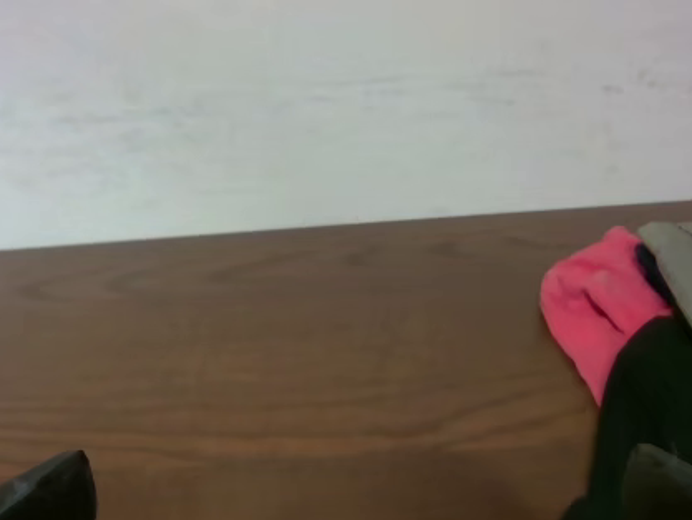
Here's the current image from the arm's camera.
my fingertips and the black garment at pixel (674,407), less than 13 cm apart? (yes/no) no
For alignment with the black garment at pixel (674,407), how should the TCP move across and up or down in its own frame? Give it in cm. 18.5 right, 11.6 down
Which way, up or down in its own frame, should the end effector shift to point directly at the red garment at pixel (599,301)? down
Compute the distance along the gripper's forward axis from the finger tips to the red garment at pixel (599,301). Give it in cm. 31.3
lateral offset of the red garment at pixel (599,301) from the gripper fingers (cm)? 19.2 right
